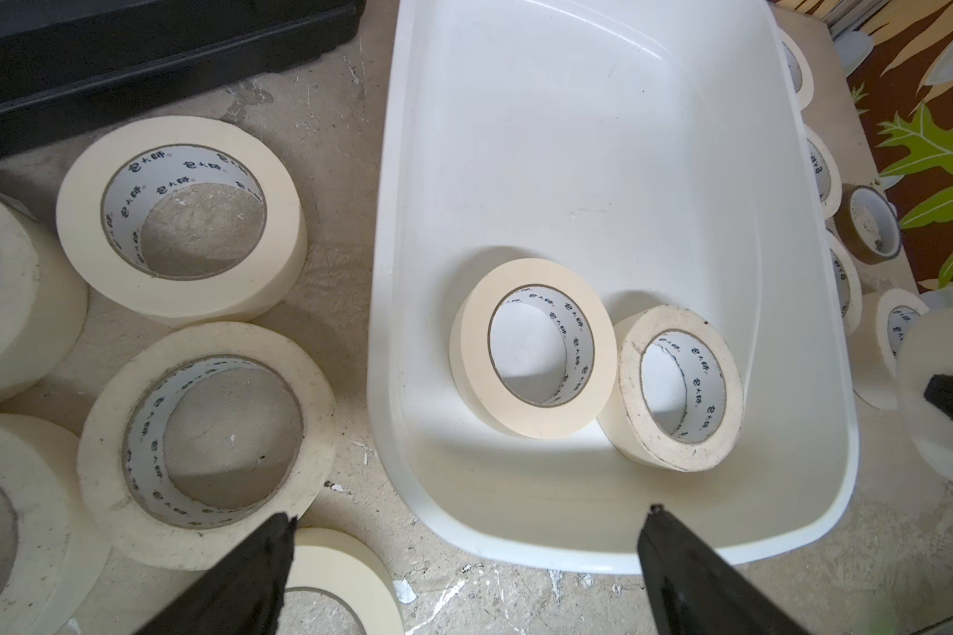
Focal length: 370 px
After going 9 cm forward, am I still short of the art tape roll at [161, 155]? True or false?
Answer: true
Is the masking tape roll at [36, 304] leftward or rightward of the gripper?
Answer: left
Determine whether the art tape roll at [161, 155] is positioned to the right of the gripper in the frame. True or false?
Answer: false
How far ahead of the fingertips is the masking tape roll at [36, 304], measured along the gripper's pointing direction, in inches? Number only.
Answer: 4.1
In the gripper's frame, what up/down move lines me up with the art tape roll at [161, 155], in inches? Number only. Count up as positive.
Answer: 2.9
